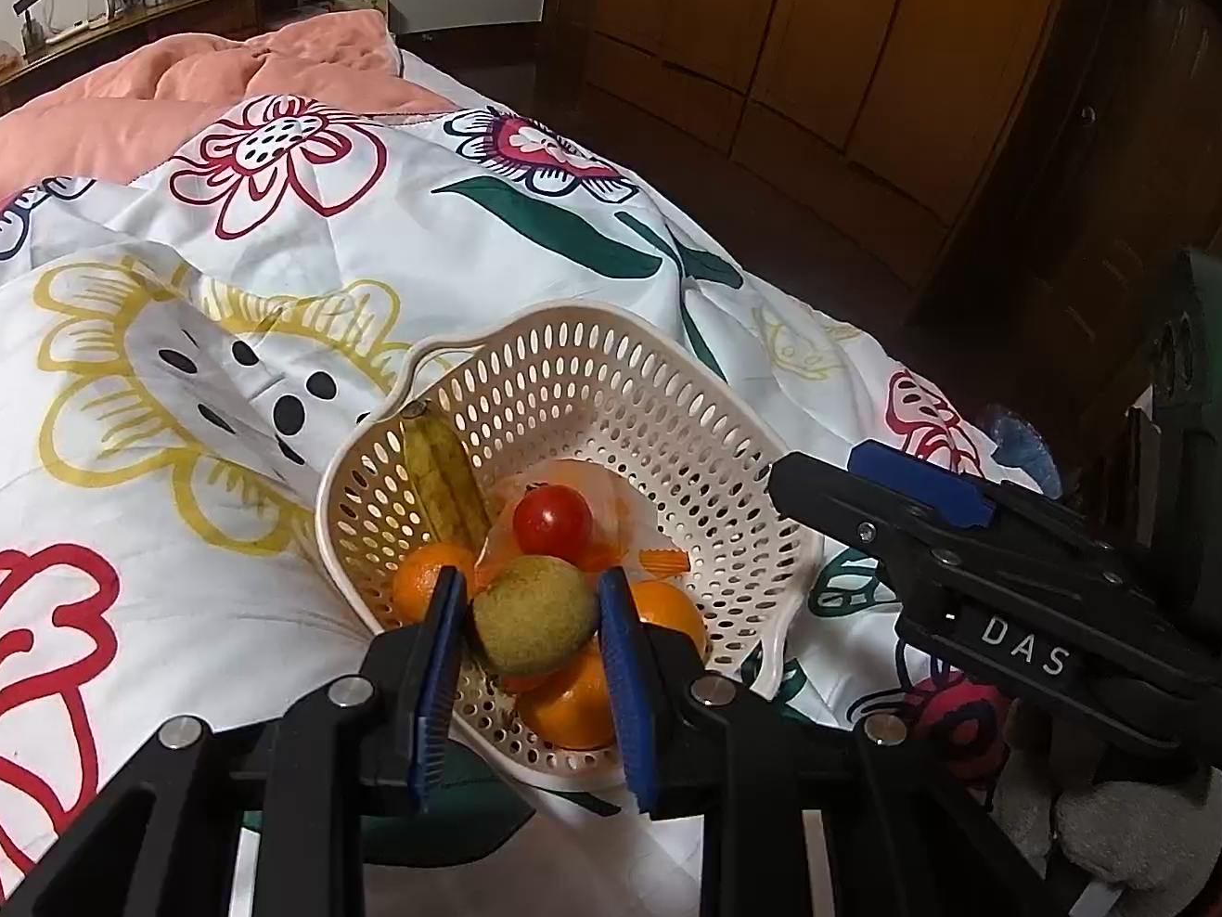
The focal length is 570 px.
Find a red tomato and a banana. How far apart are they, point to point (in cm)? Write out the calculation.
Red tomato: pixel (551, 519), depth: about 18.9 cm
Banana: pixel (438, 464), depth: about 21.7 cm
Offset across the image: about 4.5 cm
Depth offset = 21.7 - 18.9 = 2.8 cm
Straight-line distance = sqrt(offset across the image^2 + depth offset^2) = sqrt(4.5^2 + 2.8^2) = 5.3 cm
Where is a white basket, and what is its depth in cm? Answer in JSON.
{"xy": [582, 381], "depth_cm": 27.4}
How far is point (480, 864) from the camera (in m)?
0.104
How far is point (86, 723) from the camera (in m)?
0.098
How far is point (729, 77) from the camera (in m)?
1.477
